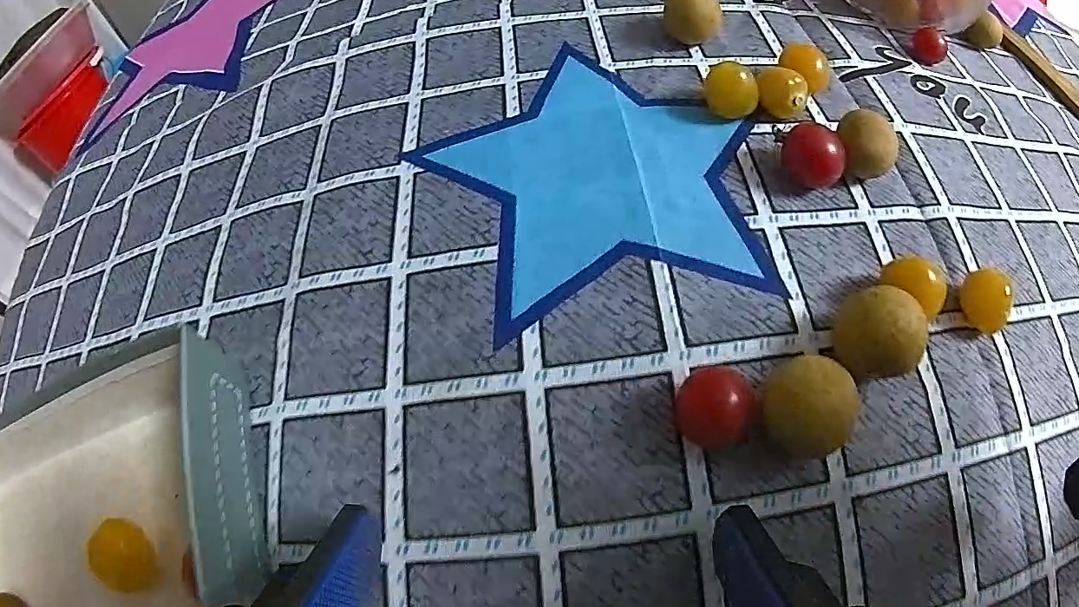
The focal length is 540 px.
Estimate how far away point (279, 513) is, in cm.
13.4
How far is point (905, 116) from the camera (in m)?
0.167
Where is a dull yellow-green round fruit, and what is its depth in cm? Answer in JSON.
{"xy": [879, 323], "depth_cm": 11.5}
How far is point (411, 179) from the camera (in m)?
0.174
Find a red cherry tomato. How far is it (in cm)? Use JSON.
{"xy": [716, 401], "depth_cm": 11.9}
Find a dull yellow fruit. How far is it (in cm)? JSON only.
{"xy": [692, 14], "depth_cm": 17.4}
